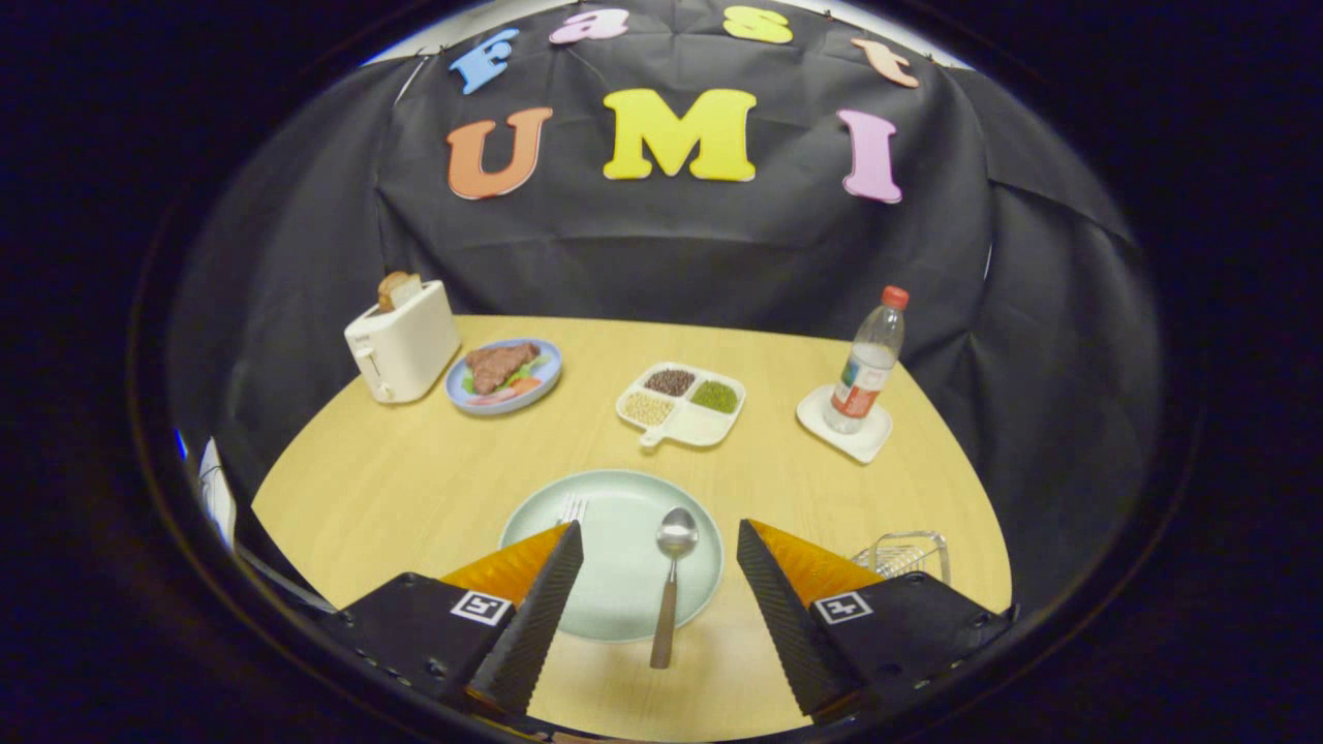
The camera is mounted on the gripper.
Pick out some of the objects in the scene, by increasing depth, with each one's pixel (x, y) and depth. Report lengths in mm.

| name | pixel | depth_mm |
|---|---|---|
| light green plate | [615, 596] | 224 |
| silver spoon | [677, 535] | 268 |
| plastic water bottle | [877, 343] | 345 |
| white toaster | [400, 352] | 364 |
| white divided dish | [863, 445] | 386 |
| white divided dish | [688, 423] | 426 |
| brown steak | [490, 368] | 459 |
| blue plate | [547, 370] | 498 |

